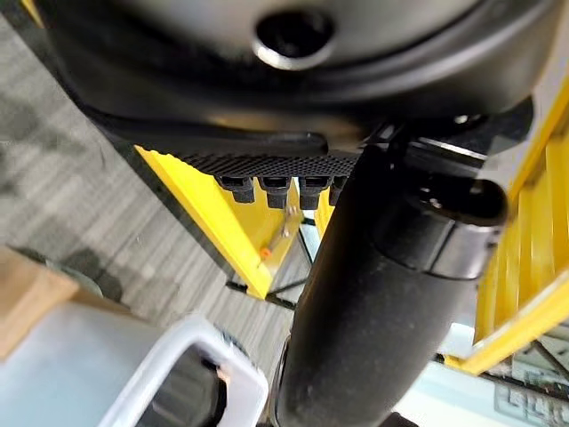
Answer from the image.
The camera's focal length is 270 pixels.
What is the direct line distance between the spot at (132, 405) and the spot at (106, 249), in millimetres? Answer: 535 mm
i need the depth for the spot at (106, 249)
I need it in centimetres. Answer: 72.8 cm
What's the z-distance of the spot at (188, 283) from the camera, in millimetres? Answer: 1065 mm
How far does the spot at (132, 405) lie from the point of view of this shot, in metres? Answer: 0.326 m
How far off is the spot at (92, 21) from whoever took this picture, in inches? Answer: 1.6 in
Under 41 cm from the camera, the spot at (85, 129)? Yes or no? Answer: no
